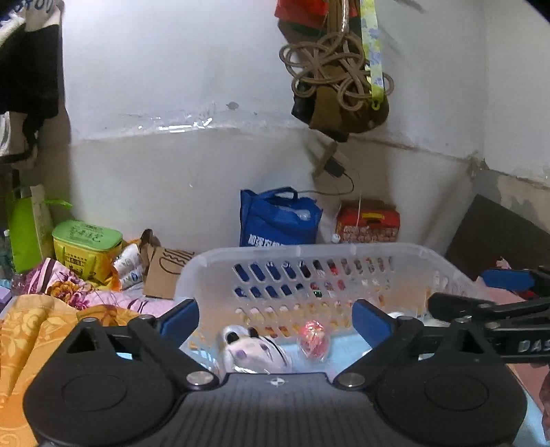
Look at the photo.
[INFO] real distance the surface at (x=417, y=58) to the surface at (x=209, y=151) (centimeters): 90.6
[INFO] depth reading for the surface at (x=331, y=302) (centimeters): 29.0
[INFO] spatial distance the surface at (x=274, y=181) to the surface at (x=234, y=132) (centimeters): 22.0
[INFO] the surface at (x=209, y=151) camera depth (centimeters): 79.1
[INFO] 3D dist the surface at (x=331, y=302) to the surface at (x=433, y=219) (centimeters): 103.4
[INFO] distance from camera to the surface at (x=433, y=219) (centimeters): 104.1
